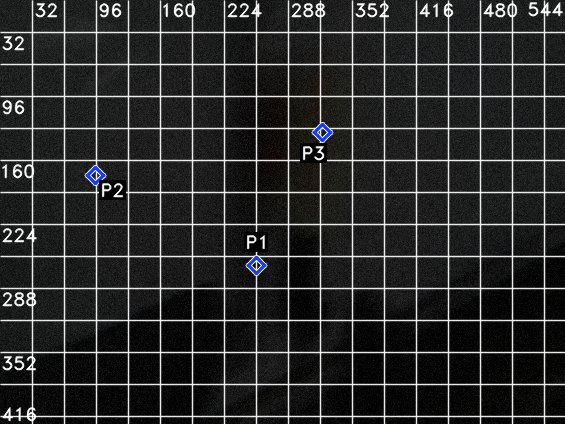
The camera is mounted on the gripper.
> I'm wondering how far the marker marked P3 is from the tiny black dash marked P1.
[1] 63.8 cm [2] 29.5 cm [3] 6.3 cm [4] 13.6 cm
[3]
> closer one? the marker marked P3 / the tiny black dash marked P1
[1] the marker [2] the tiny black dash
[1]
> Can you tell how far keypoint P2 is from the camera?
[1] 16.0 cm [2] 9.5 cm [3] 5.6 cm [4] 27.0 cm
[2]
